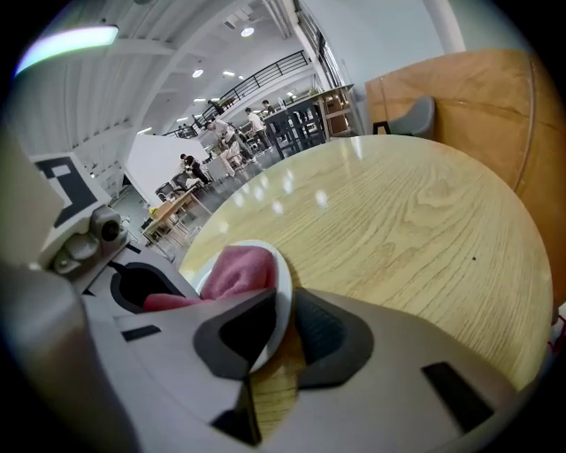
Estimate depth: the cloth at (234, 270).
I'd estimate 12.0cm.

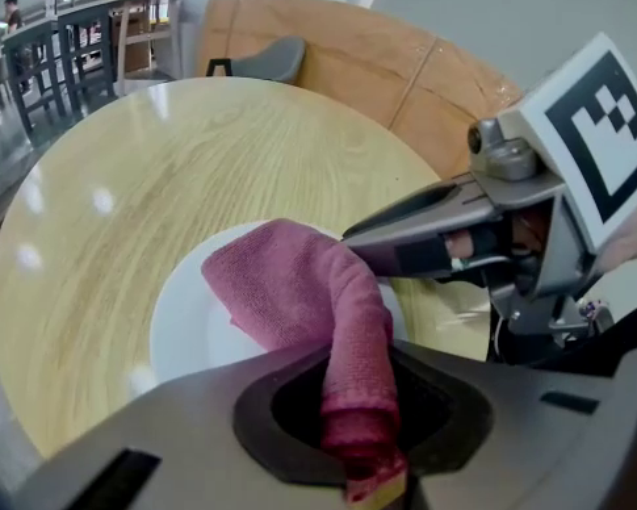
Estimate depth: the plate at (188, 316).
I'd estimate 10.9cm.

